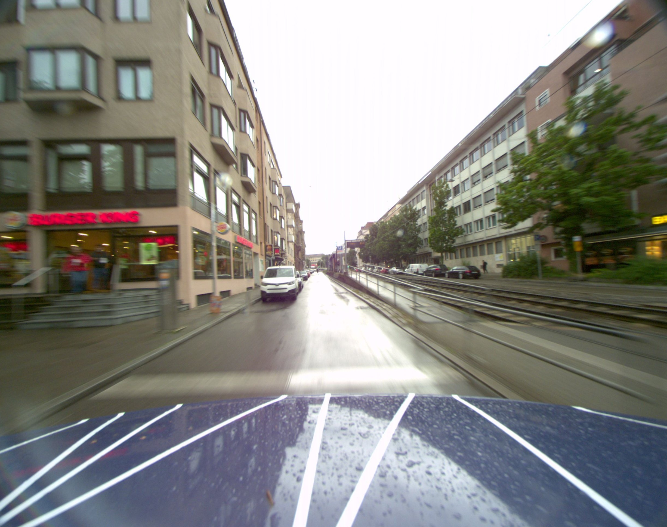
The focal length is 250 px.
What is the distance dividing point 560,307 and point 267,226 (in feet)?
77.1

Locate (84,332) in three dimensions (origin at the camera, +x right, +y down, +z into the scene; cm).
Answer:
(-688, 190, 664)

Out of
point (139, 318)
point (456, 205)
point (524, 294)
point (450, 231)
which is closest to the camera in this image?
point (139, 318)

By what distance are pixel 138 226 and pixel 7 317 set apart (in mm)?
4376

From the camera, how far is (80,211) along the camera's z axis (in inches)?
374

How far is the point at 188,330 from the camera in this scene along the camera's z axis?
21.8ft

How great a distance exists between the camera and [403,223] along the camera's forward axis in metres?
46.8

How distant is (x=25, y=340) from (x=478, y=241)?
3836cm

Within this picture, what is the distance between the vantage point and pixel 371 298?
38.2 ft

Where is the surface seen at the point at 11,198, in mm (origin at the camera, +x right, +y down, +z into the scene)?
(-12429, -2488, 9352)

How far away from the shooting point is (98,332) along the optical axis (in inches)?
263

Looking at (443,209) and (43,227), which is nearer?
(43,227)

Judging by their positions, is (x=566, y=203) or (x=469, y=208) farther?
(x=469, y=208)

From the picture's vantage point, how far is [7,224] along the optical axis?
9.07 m

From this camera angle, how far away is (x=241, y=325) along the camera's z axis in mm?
7582

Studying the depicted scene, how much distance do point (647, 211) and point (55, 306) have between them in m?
30.5

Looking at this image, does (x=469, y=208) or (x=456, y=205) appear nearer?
(x=469, y=208)

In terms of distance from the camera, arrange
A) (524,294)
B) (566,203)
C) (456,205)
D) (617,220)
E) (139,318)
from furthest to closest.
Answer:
(456,205)
(566,203)
(617,220)
(524,294)
(139,318)

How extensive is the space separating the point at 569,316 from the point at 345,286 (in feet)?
44.5

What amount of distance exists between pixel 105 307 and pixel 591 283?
24.7m

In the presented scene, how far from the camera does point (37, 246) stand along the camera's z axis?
9250mm

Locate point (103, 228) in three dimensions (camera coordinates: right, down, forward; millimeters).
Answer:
(-8902, -1359, 9430)

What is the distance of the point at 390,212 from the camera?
77378 mm
